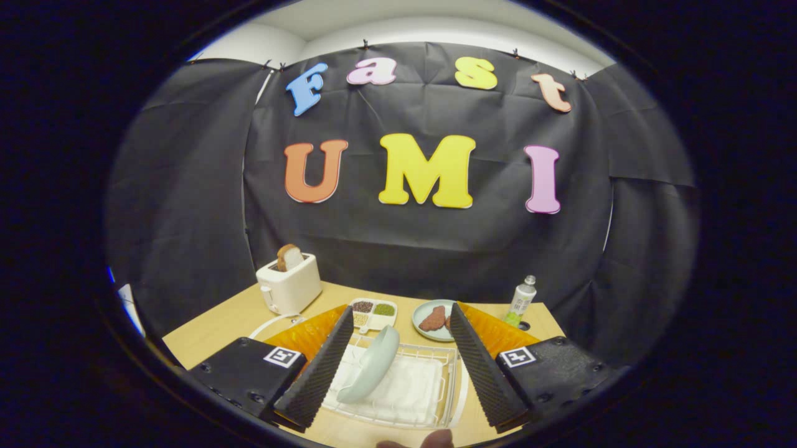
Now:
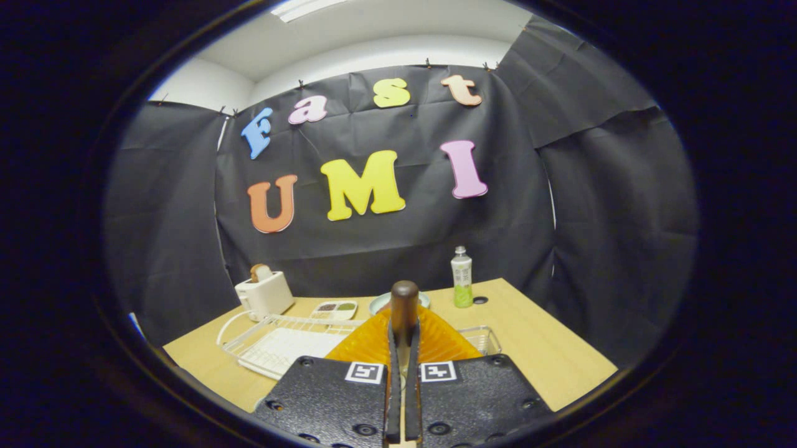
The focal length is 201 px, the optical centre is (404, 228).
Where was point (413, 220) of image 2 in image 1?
[476, 223]
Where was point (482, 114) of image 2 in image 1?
[570, 124]
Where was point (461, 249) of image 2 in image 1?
[531, 278]
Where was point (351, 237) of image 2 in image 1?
[401, 226]
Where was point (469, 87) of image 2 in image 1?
[560, 91]
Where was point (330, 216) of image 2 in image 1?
[381, 198]
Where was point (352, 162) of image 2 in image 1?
[420, 140]
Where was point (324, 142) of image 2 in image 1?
[389, 110]
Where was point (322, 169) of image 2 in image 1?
[382, 141]
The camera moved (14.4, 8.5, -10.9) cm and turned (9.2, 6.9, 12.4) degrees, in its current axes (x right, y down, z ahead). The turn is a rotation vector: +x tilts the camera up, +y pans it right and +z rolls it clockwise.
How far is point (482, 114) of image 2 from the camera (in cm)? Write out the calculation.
Match in image 1: (570, 124)
Lens distortion: too large to triangulate
Estimated depth ~ 78.0 cm
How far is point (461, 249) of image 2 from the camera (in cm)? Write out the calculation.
Match in image 1: (531, 278)
Lens distortion: too large to triangulate
Estimated depth ~ 57.3 cm
